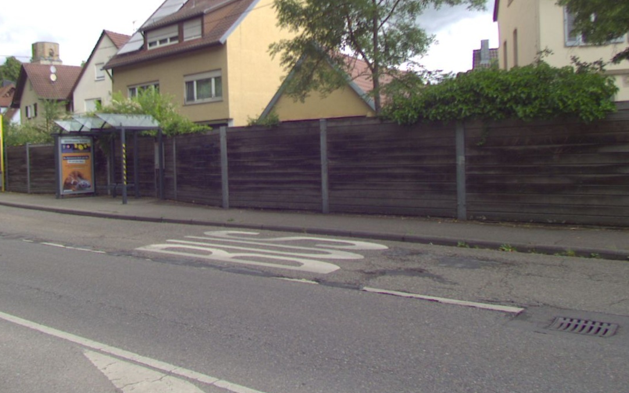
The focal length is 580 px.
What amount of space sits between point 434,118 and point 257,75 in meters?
19.1

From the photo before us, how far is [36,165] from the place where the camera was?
22398mm

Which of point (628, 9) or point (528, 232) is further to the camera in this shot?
point (628, 9)

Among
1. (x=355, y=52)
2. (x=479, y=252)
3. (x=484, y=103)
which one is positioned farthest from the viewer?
(x=355, y=52)

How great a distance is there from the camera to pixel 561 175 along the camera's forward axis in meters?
10.7

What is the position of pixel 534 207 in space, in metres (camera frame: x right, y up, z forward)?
(3.83, -0.17, 10.99)

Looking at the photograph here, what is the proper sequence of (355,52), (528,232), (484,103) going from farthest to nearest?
(355,52) → (484,103) → (528,232)

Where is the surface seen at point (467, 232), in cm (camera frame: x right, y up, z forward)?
(248, -56, 1015)

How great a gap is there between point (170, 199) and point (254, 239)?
7.65 meters

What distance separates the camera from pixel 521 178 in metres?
11.0

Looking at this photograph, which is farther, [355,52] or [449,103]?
[355,52]

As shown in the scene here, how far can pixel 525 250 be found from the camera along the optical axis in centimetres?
908

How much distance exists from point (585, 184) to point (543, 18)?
13744mm

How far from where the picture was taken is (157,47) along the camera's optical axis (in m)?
30.4

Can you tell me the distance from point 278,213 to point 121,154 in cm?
900

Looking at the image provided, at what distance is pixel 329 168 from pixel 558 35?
44.0ft

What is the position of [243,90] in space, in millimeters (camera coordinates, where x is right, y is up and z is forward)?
(-3529, 5099, 28254)

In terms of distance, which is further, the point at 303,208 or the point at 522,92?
the point at 303,208

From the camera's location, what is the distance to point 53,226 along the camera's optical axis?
13.3 m

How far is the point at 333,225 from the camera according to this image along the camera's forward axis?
1132 centimetres

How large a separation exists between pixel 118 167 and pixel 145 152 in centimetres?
186

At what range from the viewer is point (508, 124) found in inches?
436

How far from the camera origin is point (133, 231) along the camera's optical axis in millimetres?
12208
